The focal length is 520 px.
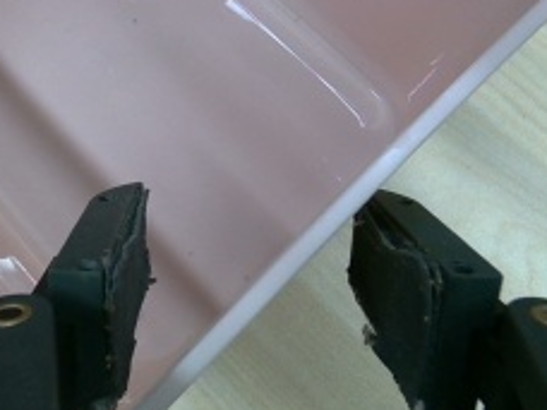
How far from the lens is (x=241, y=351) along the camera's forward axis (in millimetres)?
189

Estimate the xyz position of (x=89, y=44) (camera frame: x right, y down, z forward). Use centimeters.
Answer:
(-7.8, -6.8, 21.2)

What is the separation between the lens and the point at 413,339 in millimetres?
79

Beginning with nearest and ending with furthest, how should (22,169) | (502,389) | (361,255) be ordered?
(502,389)
(361,255)
(22,169)

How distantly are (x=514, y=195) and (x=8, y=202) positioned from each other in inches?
7.70

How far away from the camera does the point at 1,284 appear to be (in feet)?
0.611

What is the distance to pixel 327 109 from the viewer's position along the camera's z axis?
0.213 meters

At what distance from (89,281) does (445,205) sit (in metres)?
0.165

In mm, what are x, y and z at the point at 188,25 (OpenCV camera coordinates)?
(-36, -77, 217)

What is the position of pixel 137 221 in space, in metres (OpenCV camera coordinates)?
(-0.024, 0.003, 0.088)

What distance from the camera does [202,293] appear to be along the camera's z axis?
192 mm

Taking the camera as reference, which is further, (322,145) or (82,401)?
(322,145)

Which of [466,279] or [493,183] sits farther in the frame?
[493,183]

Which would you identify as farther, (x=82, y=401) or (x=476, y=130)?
(x=476, y=130)

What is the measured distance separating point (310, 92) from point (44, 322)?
6.59 inches

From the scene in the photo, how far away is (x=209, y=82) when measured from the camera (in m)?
0.212

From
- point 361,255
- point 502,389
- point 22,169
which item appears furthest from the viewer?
point 22,169

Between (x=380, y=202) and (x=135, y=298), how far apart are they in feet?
0.149

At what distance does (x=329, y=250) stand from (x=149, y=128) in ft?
0.280

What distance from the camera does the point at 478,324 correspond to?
75mm

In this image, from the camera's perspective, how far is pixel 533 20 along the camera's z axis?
3.35 inches

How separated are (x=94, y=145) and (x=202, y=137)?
44 millimetres

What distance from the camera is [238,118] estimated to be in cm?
20.9
